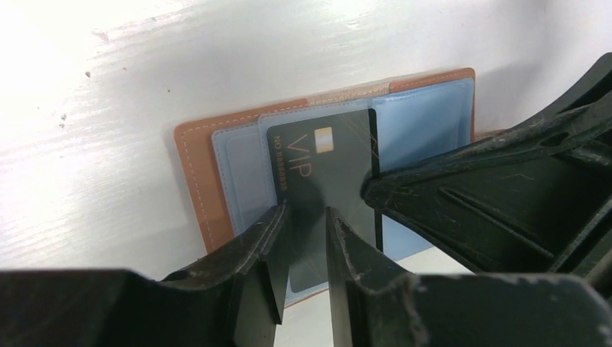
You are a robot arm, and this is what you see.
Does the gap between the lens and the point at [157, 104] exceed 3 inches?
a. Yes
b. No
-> a
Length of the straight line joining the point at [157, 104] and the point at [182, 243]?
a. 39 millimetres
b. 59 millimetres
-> b
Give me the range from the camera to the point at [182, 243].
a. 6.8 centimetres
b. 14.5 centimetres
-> b
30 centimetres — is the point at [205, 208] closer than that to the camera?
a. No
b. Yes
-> b
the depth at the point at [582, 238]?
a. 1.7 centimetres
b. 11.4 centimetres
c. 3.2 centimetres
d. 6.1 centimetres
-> b
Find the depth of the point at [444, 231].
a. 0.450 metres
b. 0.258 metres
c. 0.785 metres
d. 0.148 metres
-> d
